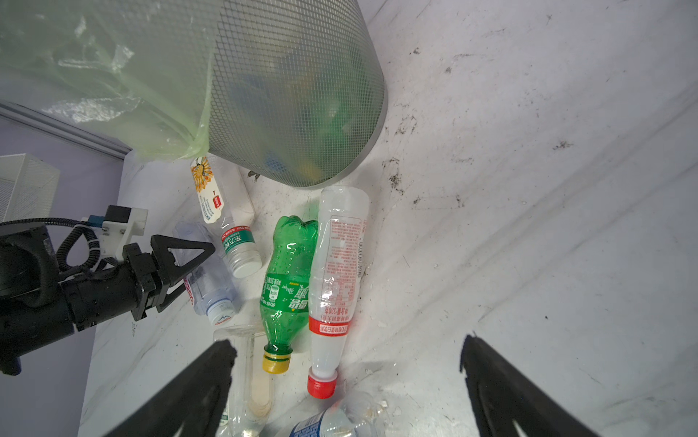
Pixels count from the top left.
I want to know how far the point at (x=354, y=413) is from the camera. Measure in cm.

25.3 cm

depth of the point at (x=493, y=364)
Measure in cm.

7.9 cm

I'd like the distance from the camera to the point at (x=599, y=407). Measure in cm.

17.9 cm

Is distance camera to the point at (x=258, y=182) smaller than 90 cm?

Yes

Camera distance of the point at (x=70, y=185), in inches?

24.7 in

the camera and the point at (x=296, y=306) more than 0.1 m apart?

Yes

